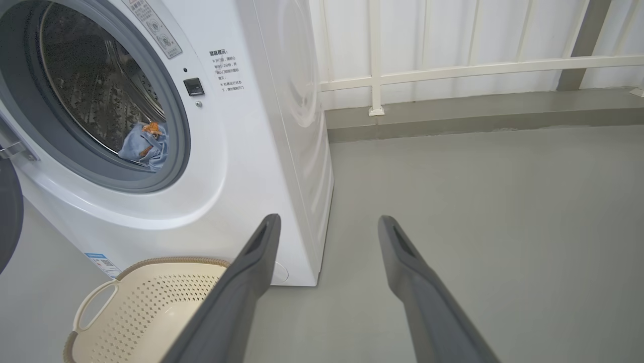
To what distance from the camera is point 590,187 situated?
24.31 inches

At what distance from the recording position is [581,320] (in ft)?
1.261

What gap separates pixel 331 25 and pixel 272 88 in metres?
0.734

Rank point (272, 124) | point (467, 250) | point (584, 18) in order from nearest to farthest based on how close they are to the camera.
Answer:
point (272, 124), point (467, 250), point (584, 18)

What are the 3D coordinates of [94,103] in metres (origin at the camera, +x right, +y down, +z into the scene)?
(-0.516, -0.176, 0.535)

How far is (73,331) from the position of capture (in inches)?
15.37

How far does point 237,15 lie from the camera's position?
0.248m

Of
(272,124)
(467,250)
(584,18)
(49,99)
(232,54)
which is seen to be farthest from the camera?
(584,18)

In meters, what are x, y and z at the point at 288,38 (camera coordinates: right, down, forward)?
(-0.055, -0.226, 0.388)

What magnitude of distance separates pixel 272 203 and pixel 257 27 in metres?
0.239

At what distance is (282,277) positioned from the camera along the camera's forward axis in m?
0.501

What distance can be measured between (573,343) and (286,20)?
68.2 centimetres

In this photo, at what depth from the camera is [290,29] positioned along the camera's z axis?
39.9 centimetres

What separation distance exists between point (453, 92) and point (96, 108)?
3.994 ft

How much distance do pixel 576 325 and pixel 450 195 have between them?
36.9 cm

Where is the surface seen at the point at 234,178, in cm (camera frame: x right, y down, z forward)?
(-13.1, -0.4, 36.7)

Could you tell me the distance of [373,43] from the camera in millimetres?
887

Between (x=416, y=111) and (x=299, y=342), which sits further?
(x=416, y=111)

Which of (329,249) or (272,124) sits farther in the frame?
(329,249)

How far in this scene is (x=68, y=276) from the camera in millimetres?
685

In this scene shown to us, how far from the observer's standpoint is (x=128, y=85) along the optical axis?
606 mm

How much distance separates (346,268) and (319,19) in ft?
2.789

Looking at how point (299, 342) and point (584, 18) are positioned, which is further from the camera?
point (584, 18)
